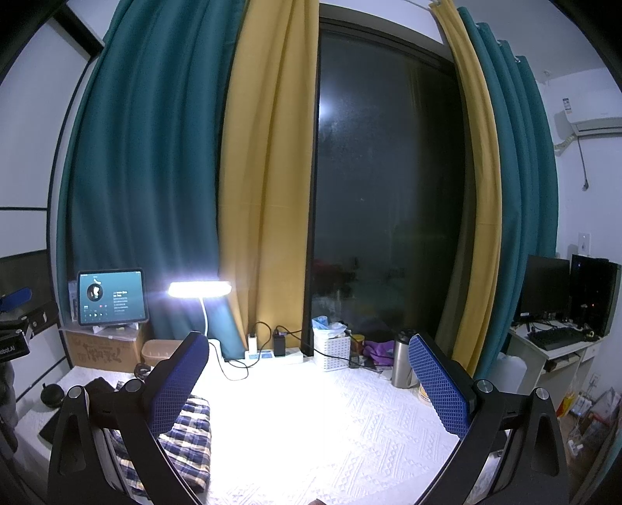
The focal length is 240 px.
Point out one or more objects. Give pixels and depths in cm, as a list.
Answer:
- lit desk lamp (199,289): 53.3 cm
- white table cover (350,427): 44.5 cm

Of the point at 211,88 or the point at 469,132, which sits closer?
the point at 211,88

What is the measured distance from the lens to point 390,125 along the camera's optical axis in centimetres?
79.1

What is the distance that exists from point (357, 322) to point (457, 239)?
51.7cm

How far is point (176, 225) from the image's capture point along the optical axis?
0.615 m

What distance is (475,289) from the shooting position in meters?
0.714

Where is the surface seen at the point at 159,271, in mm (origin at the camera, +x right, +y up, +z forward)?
(-443, -20, 612)

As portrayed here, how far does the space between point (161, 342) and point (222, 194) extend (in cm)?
51.5

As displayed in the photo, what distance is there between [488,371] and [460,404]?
1147mm

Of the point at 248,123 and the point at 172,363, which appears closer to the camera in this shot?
the point at 172,363

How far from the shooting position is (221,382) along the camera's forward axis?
591mm

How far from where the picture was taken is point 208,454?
12.67 inches

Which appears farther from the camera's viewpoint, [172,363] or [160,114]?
[160,114]

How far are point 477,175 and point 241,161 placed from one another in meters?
0.820

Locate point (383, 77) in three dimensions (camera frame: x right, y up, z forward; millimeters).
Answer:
(317, 798, 744)

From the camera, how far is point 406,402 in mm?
513

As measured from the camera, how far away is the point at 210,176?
21.60 inches

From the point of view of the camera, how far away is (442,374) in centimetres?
7.5
